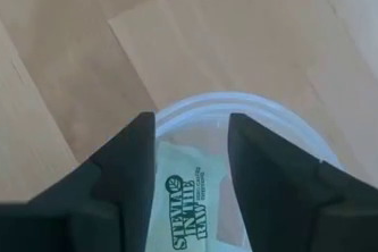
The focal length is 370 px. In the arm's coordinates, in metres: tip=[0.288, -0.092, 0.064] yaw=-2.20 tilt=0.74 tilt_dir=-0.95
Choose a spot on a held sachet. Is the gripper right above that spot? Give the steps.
Held sachet: at (186, 203)
Where the gripper would land: (136, 164)
Error right in the image ~ 0.025 m
Error up in the image ~ -0.018 m
Image right, in the arm's axes = (cos(yaw), sin(yaw)) = (cos(-2.20), sin(-2.20)) = (-0.589, -0.808)
Image up, in the arm's axes = (-sin(yaw), cos(yaw)) = (0.808, -0.589)
Move = error right * image right + error up * image up = 0.025 * (-0.589, -0.808) + (-0.018) * (0.808, -0.589) = (-0.029, -0.010) m
Target = tip + move = (0.288, -0.092) + (-0.029, -0.010) = (0.259, -0.102) m
Length of the move = sqrt((-0.029)**2 + (-0.010)**2) = 0.031 m
Lined up (within 0.02 m)? 0.031 >= 0.02, so no
